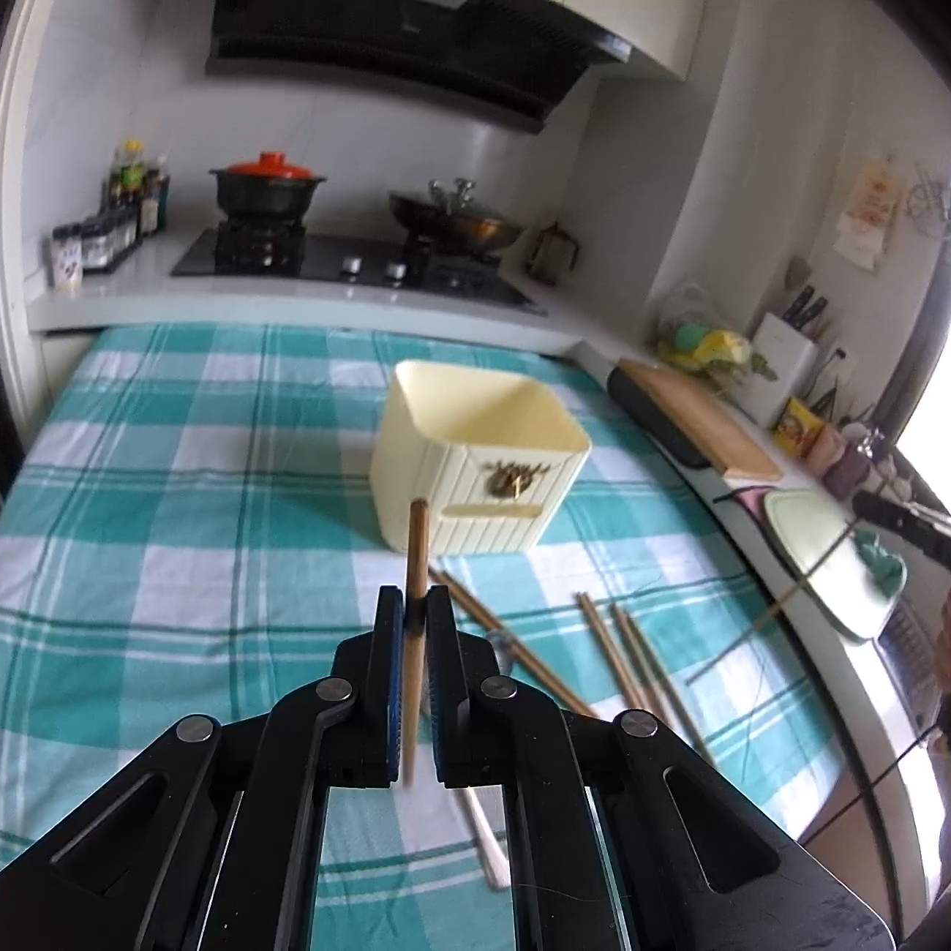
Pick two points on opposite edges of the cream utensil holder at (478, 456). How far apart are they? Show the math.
Actual size ≈ 18.0 cm
Edge pixels: (468, 554), (491, 371)
Apparent size = √((491 - 468)² + (554 - 371)²) = 184 px
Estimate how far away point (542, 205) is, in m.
1.16
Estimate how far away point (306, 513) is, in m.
0.41
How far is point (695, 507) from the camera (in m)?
0.58
